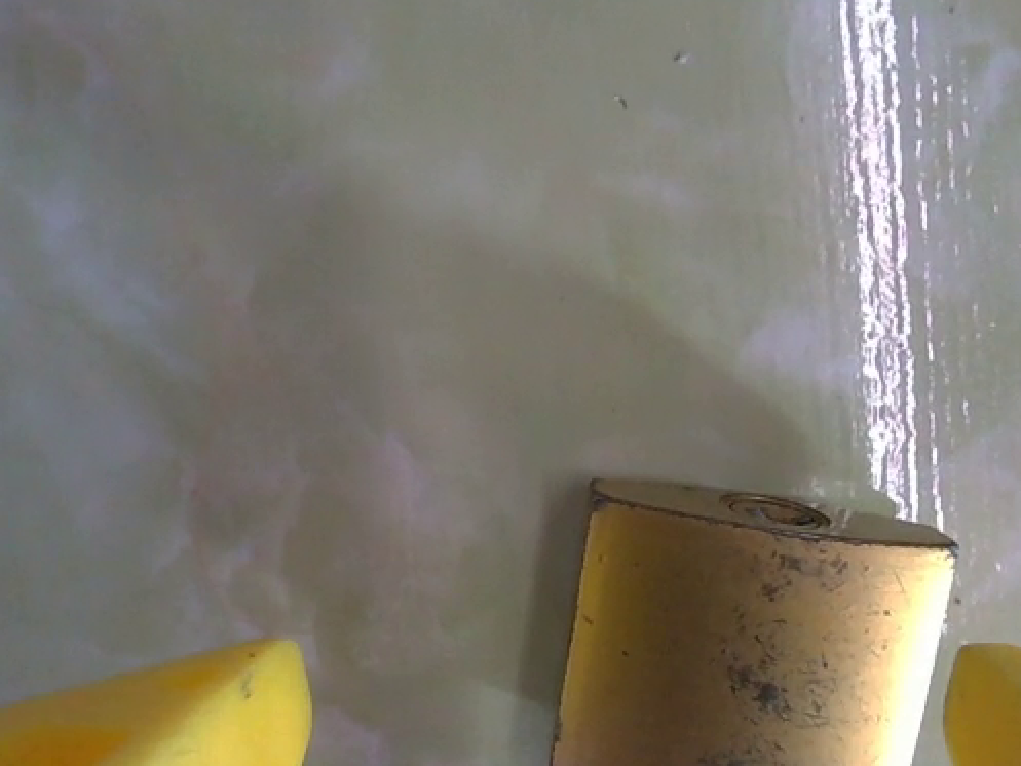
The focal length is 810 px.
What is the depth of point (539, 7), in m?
0.10
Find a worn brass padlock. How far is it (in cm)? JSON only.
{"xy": [754, 635], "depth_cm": 9.7}
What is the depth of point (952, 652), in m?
0.12
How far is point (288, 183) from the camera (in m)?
0.10
